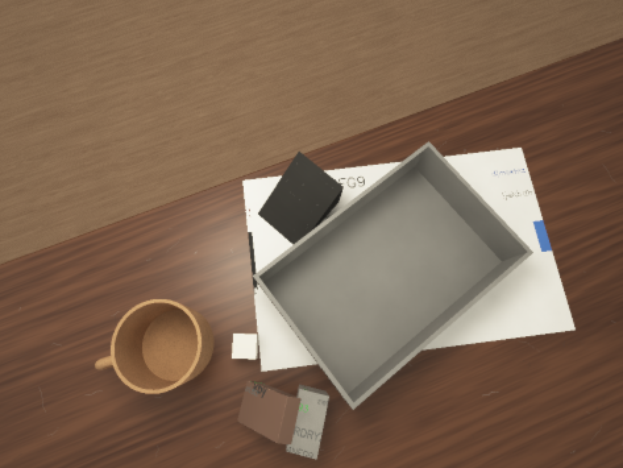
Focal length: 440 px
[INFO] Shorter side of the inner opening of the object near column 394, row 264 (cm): 16.5cm
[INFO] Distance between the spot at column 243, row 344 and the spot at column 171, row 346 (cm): 9.2cm
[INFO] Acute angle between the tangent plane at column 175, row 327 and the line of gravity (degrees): 90 deg
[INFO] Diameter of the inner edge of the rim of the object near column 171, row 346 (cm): 8.7cm
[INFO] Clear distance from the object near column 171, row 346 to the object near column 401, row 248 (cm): 7.5cm
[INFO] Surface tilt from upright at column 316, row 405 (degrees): 90 deg
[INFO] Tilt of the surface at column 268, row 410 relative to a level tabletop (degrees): 49 deg
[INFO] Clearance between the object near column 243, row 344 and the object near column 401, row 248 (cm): 3.6cm
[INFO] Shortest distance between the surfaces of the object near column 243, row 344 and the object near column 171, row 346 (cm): 2.6cm
